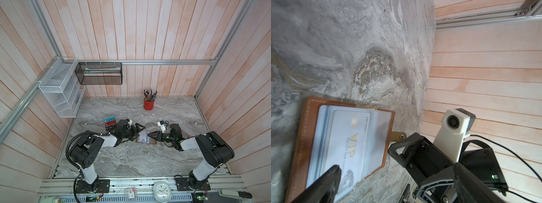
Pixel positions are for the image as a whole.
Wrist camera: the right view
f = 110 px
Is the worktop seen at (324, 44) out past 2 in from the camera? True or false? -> True.
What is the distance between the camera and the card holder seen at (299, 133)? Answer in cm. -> Looks like 8.2 cm.
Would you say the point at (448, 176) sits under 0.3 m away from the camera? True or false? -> True.
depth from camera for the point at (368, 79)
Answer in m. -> Close to 0.159 m.
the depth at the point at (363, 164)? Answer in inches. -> Estimated at 6.1 in.
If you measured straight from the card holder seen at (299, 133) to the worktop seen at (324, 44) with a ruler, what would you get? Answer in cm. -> About 7.4 cm.
